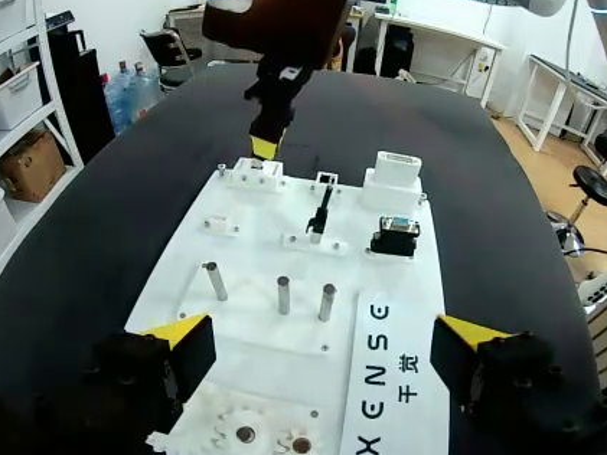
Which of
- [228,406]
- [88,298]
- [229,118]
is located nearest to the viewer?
[228,406]

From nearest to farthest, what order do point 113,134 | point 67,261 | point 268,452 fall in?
1. point 268,452
2. point 67,261
3. point 113,134

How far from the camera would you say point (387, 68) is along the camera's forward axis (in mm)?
2370

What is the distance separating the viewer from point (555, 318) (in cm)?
21.9

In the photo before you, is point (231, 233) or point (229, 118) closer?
point (231, 233)

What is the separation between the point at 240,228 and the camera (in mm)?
295

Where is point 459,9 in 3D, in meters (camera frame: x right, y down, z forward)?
(1.410, -1.999, 1.980)

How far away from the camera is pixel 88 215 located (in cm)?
30.3

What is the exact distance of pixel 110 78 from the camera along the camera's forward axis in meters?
1.60

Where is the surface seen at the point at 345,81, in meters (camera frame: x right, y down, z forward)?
(0.092, -0.333, 0.631)

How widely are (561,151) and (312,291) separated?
3.35m

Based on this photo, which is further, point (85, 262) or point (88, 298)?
point (85, 262)

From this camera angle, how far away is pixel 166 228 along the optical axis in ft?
0.97

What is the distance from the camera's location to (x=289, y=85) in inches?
8.22

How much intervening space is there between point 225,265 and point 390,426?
0.614 ft

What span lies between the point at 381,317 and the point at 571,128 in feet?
12.35

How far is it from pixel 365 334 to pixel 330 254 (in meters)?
0.08

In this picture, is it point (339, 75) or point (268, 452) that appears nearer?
point (268, 452)

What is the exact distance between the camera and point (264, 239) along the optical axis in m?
0.29

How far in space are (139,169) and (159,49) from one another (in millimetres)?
932

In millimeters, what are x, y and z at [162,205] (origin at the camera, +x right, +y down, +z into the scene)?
(-161, -23, 320)

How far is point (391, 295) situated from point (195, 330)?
0.615 ft

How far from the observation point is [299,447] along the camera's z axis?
12.7 cm
